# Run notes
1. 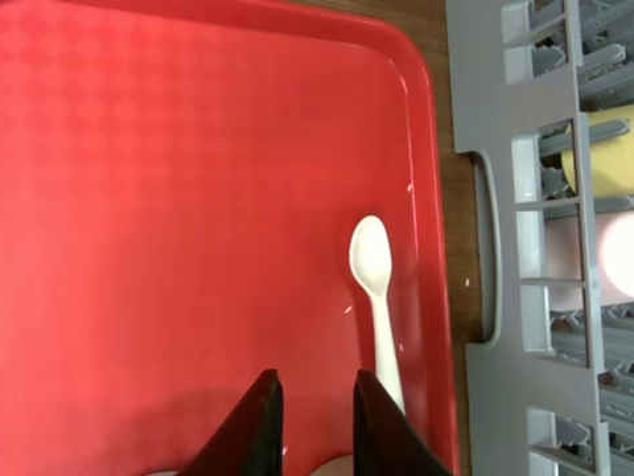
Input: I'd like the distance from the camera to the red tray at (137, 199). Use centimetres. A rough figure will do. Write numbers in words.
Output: Twenty-five centimetres
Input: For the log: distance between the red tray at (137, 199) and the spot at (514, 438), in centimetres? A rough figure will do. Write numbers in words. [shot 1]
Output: Thirty centimetres
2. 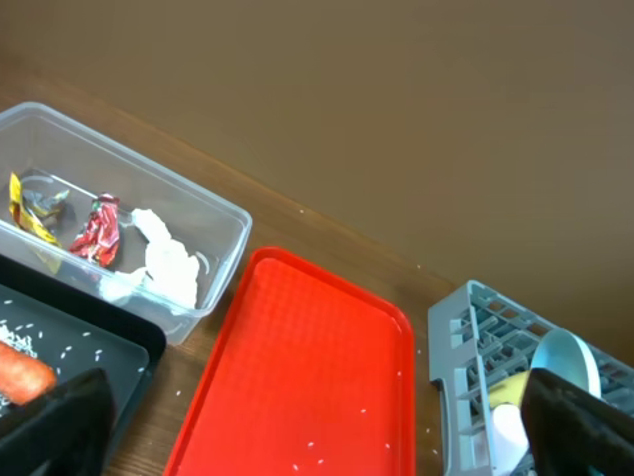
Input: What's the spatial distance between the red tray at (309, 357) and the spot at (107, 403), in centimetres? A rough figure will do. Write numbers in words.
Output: Fifty-two centimetres
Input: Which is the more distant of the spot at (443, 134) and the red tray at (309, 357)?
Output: The spot at (443, 134)
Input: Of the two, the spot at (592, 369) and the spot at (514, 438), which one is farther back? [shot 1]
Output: The spot at (514, 438)
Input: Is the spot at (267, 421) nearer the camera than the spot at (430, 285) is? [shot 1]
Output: Yes
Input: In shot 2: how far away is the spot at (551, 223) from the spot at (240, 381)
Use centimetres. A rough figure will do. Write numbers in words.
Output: Sixty centimetres
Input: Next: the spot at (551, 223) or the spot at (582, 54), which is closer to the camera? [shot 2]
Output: The spot at (582, 54)
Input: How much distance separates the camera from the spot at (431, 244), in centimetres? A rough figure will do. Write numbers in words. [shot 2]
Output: Eighty-four centimetres
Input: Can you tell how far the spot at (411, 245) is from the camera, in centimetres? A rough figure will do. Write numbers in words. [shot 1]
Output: Thirty-two centimetres
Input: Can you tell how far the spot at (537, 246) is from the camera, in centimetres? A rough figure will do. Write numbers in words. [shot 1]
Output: Twenty-nine centimetres
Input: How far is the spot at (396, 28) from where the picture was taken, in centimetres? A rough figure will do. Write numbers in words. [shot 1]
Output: Thirty-one centimetres
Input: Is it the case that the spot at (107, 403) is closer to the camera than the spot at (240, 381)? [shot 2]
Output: Yes
